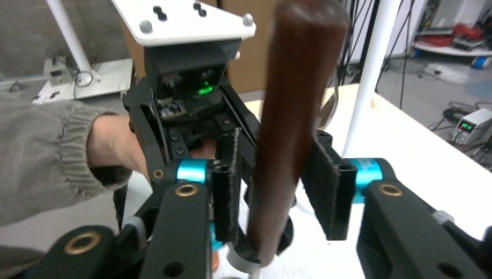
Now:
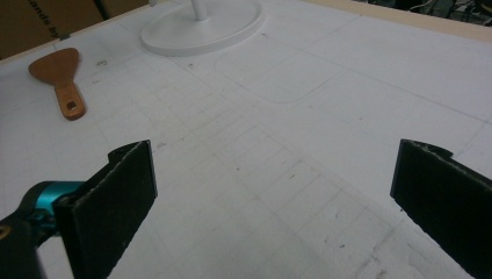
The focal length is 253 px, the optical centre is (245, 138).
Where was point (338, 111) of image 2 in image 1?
out of view
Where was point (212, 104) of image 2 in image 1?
out of view
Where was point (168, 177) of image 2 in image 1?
out of view
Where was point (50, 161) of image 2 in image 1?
out of view
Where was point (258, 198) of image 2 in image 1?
out of view
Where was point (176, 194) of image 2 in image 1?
out of view
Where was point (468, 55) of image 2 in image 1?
out of view
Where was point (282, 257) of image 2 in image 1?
out of view
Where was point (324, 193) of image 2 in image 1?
out of view
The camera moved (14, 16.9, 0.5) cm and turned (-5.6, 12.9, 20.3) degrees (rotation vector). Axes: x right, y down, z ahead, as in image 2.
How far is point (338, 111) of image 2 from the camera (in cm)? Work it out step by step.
In image 1: out of view, so can't triangulate
Depth ≈ 23.8 cm
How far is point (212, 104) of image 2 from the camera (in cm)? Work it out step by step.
In image 1: out of view, so can't triangulate
Depth ≈ 27.4 cm
